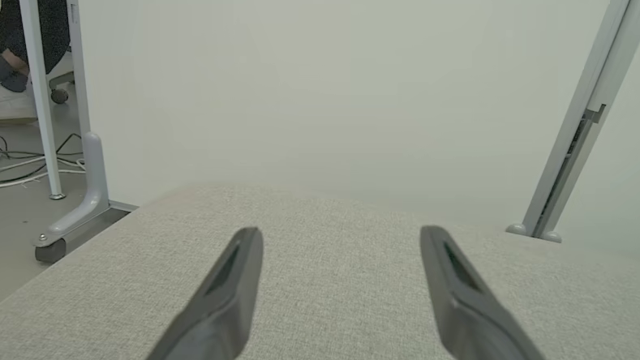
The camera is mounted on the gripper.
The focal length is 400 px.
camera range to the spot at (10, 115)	1559 millimetres
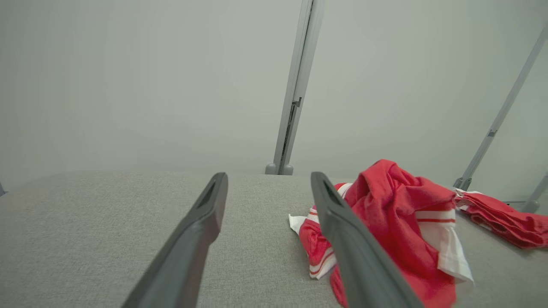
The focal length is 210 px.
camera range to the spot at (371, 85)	743 millimetres
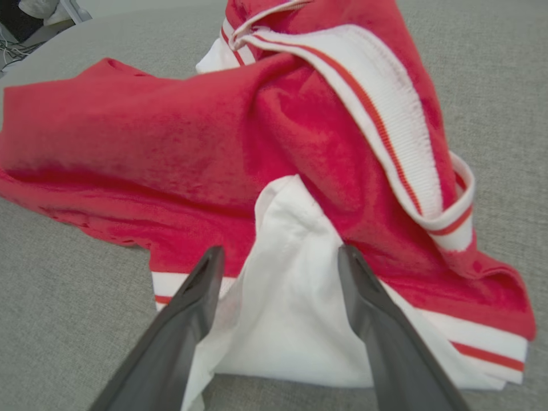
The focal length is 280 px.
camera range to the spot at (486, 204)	117 millimetres
